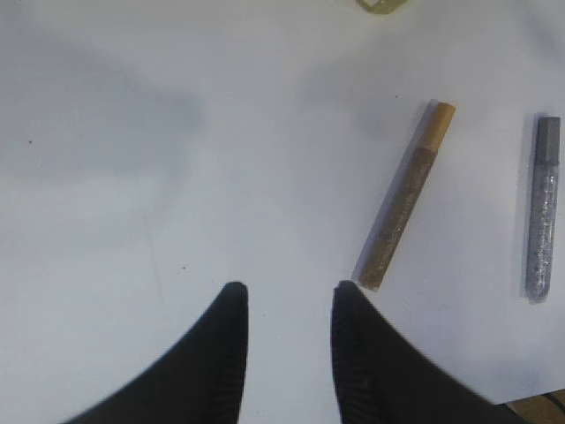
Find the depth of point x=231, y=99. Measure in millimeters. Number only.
266
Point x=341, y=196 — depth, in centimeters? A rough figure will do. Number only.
28
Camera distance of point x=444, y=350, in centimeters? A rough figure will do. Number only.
31
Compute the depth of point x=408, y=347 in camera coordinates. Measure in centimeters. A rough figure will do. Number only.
8
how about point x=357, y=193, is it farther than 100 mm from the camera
yes
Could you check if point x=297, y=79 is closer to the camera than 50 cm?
yes
